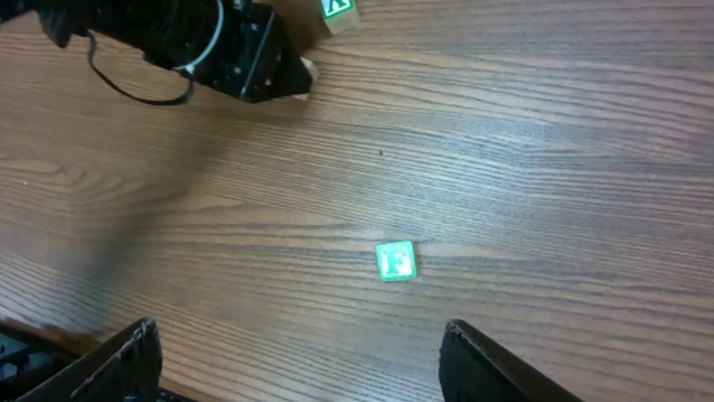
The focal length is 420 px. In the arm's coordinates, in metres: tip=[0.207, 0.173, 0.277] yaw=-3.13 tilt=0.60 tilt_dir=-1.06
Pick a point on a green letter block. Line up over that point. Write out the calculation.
Green letter block: pixel (397, 260)
Where the gripper would land: (399, 258)
Gap right in the image ~ -0.001 m
Gap up in the image ~ -0.002 m
Image right, in the arm's axes = (cos(yaw), sin(yaw)) = (cos(-3.13), sin(-3.13)) = (-1.000, -0.012)
Image up, in the arm's axes = (-sin(yaw), cos(yaw)) = (0.012, -1.000)
Move = gap right * image right + gap up * image up = -0.001 * (-1.000, -0.012) + (-0.002) * (0.012, -1.000) = (0.001, 0.002) m
Target = tip + move = (0.207, 0.173) + (0.001, 0.002) = (0.208, 0.175) m
Distance to move = sqrt(0.001**2 + 0.002**2) = 0.002 m
Lined up already (within 0.02 m)? 0.002 < 0.02, so yes
